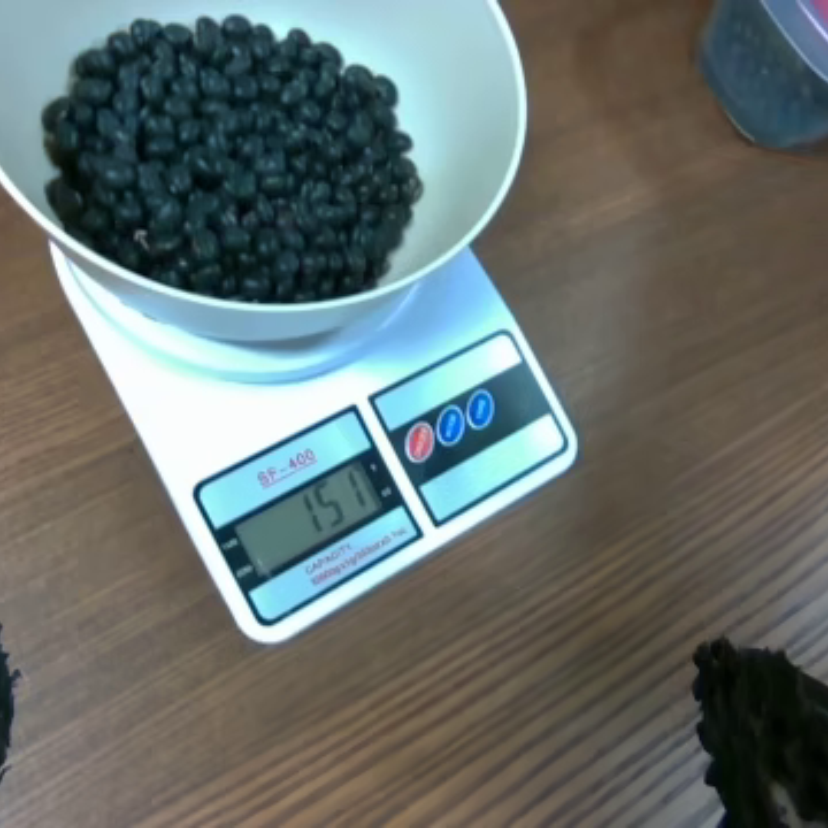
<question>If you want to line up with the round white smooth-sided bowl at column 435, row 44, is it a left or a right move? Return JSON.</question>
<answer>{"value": "right"}</answer>
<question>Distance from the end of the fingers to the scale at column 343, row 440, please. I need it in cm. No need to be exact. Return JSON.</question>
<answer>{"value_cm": 18}</answer>
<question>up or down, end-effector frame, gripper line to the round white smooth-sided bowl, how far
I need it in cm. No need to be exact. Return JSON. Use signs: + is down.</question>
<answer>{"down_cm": -7}</answer>
